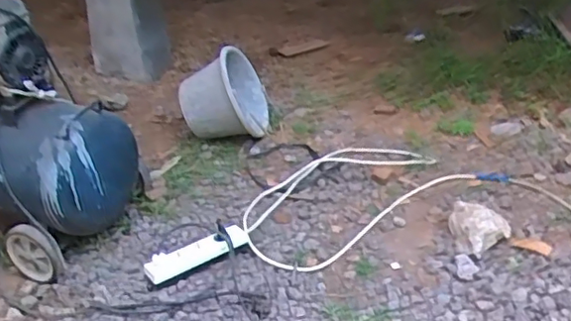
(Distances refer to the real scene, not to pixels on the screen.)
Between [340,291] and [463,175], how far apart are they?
0.552m

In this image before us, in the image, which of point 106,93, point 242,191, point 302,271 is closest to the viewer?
point 302,271

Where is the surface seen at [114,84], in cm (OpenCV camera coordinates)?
(-60.0, -26.6, 212.3)

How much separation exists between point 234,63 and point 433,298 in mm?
892

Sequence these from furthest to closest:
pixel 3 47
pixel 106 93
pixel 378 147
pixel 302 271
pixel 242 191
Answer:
pixel 106 93 > pixel 378 147 > pixel 242 191 > pixel 302 271 > pixel 3 47

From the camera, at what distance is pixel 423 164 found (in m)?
1.695

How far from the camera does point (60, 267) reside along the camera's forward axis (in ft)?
4.335

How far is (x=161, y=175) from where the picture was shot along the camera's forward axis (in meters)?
1.666

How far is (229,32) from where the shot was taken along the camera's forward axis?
2560 mm

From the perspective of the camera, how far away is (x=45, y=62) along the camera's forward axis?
1302 mm

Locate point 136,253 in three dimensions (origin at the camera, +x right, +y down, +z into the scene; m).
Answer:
(-0.340, 0.211, 1.381)

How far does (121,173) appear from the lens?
138.5cm

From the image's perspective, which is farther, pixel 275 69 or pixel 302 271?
pixel 275 69

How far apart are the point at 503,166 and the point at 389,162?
310 mm

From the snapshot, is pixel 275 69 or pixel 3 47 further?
pixel 275 69

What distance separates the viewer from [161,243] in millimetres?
1404

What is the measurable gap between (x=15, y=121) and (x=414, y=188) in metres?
0.996

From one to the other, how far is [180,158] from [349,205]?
20.24 inches

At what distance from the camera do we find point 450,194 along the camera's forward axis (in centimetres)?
159.7

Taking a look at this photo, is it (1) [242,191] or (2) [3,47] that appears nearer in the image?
(2) [3,47]

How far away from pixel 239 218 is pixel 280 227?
10.5 cm

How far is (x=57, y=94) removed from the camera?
134.6 cm

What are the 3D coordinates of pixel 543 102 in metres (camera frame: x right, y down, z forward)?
(0.824, -0.185, 1.930)
